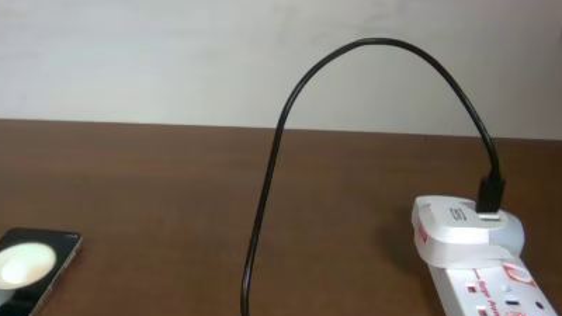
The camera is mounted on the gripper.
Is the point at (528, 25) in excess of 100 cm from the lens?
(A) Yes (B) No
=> (B)
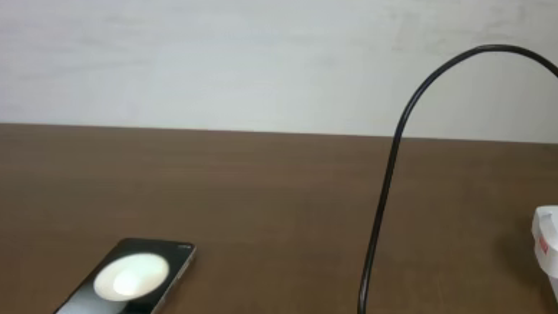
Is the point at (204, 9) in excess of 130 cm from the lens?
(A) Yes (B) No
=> (B)
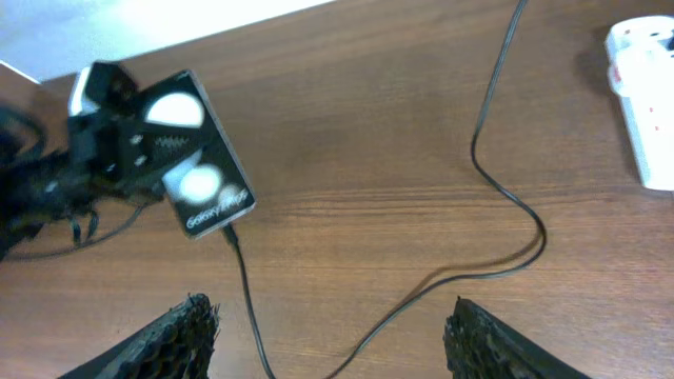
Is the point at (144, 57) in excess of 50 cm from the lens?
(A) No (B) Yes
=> (B)
